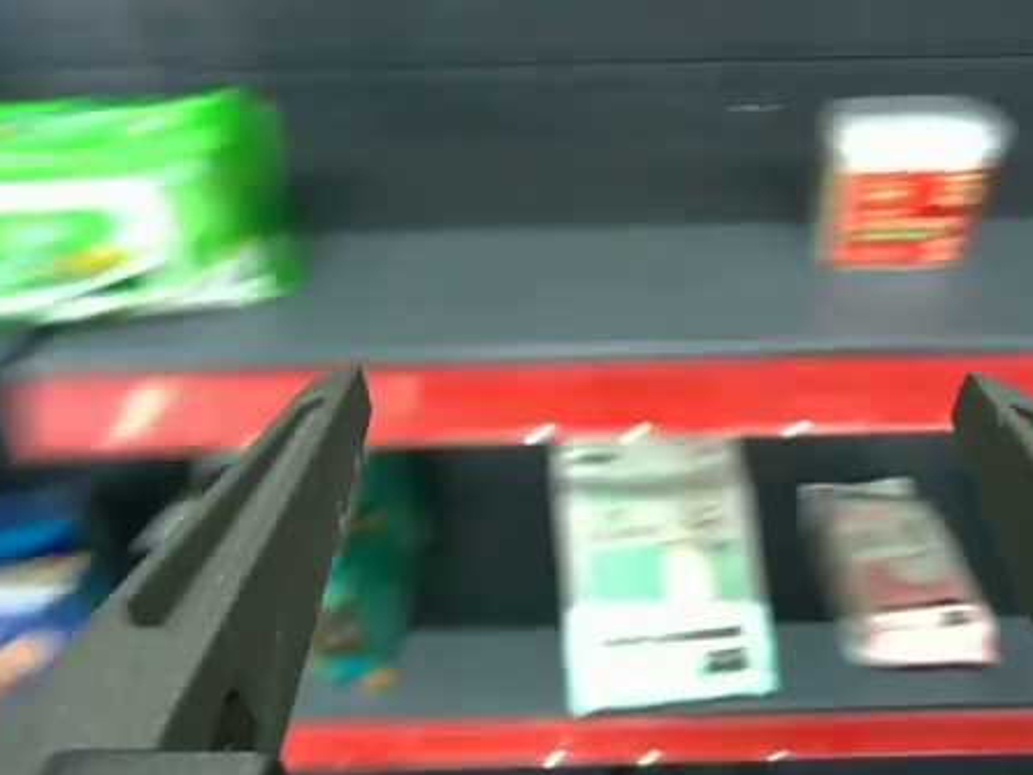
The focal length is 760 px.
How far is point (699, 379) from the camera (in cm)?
40.7
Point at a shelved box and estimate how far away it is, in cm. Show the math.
Location: (906, 182)
Opposite edges: (914, 96), (914, 268)
Size in the image = 268 − 96 = 172 px
Real size ≈ 9.8 cm
Distance from the camera = focal length × real size / size in the image = 760 × 9.8 / 172 = 43.3 cm
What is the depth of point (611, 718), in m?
0.70
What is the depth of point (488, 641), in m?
0.78
